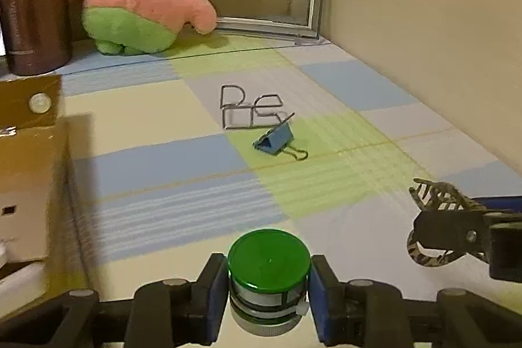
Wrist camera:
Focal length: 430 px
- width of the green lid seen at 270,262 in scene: 2.8 centimeters.
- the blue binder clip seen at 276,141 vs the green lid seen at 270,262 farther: The blue binder clip.
